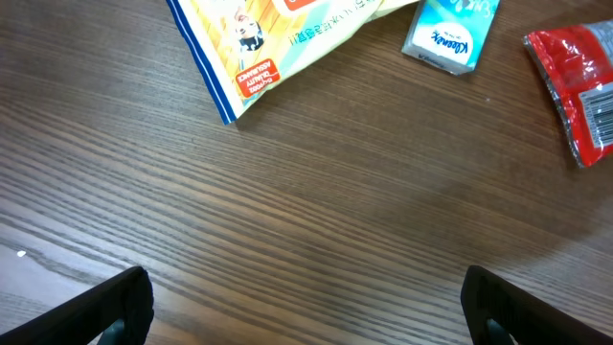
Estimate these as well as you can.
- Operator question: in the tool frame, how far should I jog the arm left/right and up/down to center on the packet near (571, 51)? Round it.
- 0.21 m right and 0.05 m up
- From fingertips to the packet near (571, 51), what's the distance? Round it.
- roughly 0.28 m
